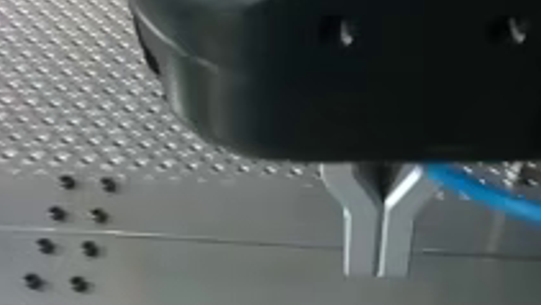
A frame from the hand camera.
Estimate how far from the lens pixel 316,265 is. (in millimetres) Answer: 531mm.
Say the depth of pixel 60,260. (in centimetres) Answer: 53.9cm.
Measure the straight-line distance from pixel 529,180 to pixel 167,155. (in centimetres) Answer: 27.8cm.
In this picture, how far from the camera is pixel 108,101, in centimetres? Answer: 65.5cm.
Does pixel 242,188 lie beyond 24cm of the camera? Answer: Yes.
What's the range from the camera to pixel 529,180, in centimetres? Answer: 58.2cm.
